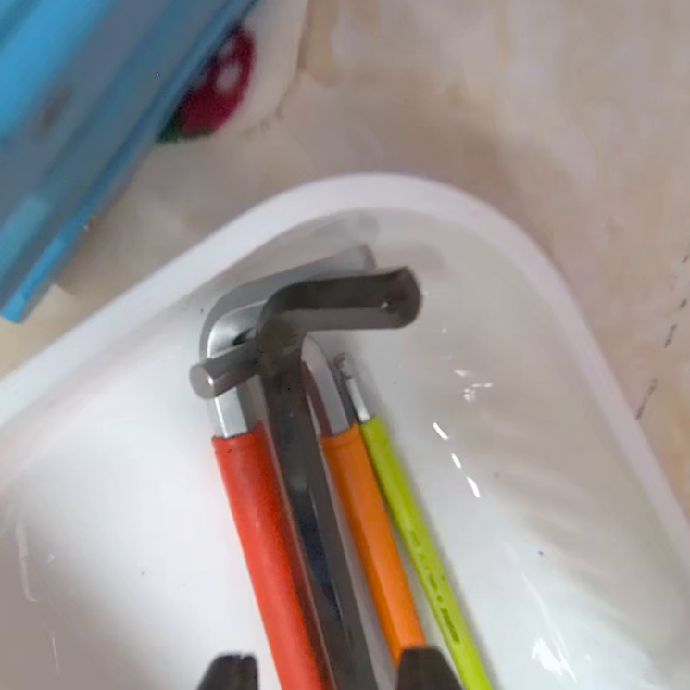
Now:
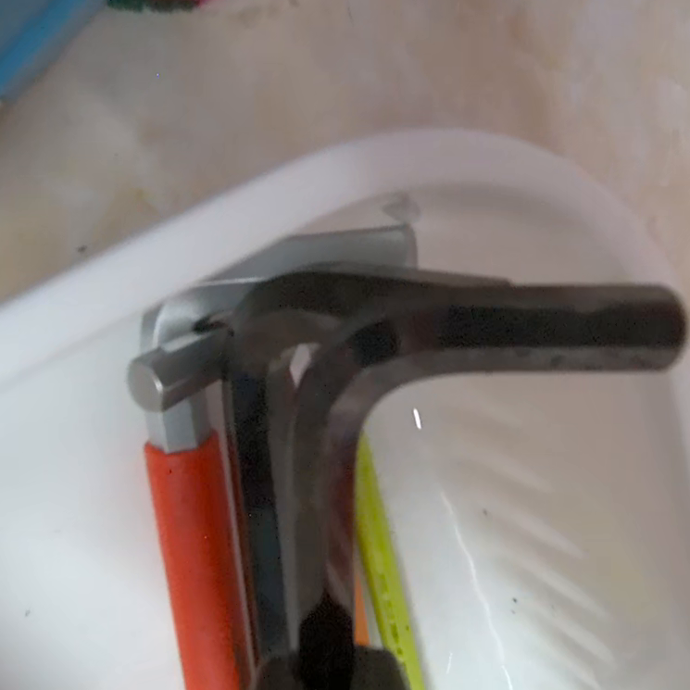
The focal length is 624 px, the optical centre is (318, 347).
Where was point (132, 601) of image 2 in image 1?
[217, 562]
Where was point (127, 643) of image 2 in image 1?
[216, 595]
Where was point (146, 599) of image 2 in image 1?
[227, 560]
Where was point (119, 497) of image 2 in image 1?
[198, 480]
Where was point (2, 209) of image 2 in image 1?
[100, 285]
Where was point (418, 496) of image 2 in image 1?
[436, 468]
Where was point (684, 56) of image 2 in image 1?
[611, 84]
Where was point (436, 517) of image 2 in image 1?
[456, 484]
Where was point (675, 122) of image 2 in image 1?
[615, 136]
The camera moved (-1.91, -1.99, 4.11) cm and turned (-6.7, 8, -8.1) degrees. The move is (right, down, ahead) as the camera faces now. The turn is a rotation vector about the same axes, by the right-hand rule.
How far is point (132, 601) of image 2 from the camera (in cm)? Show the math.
Same point in image 1: (217, 562)
Lens distortion: small, but non-square pixels can throw off triangulation
Depth by eye: about 12.8 cm
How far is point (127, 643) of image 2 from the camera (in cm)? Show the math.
Same point in image 1: (216, 595)
Lens distortion: small, but non-square pixels can throw off triangulation
Depth by eye: about 12.9 cm
